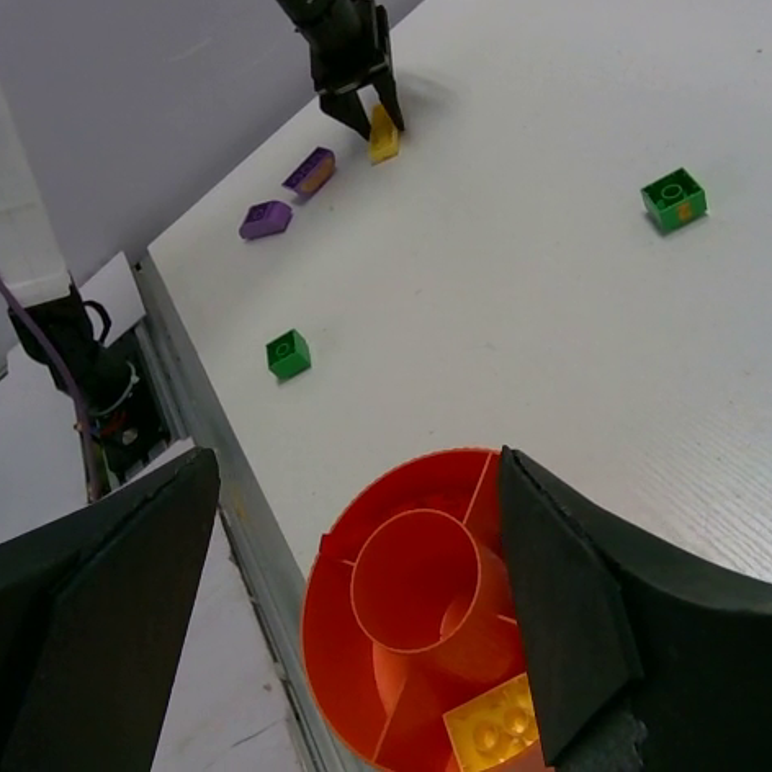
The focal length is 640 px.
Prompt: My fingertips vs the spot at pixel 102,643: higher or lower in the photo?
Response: higher

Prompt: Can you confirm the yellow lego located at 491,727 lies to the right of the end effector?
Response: yes

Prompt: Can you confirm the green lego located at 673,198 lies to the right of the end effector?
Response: yes

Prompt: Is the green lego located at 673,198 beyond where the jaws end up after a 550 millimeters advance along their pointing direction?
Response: no

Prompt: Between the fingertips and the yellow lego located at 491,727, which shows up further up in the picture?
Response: the fingertips

